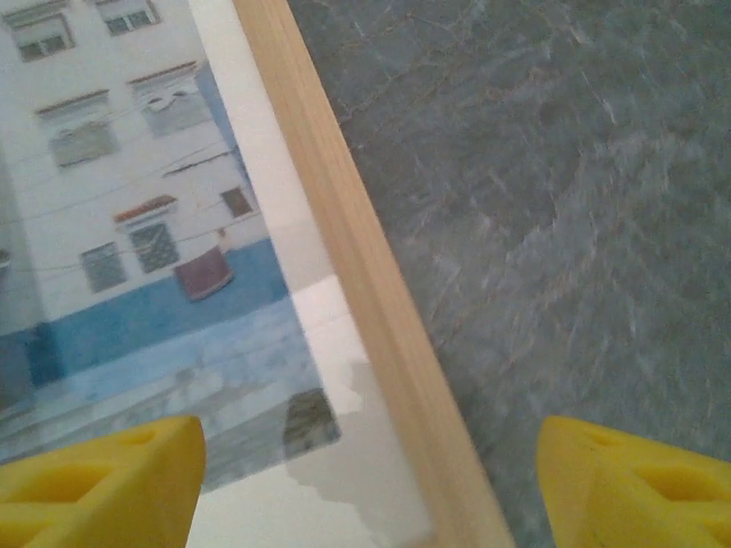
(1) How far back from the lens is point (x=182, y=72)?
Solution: 224 mm
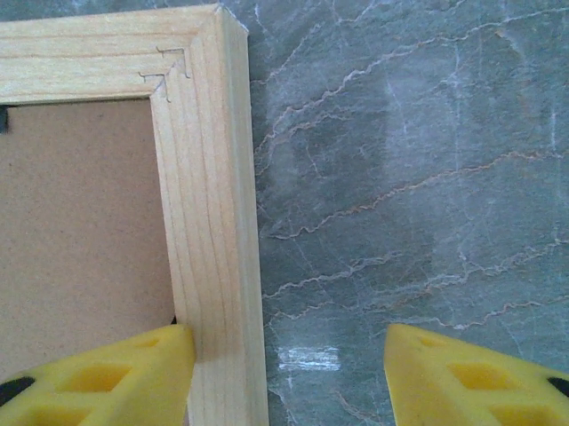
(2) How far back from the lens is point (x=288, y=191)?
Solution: 107 mm
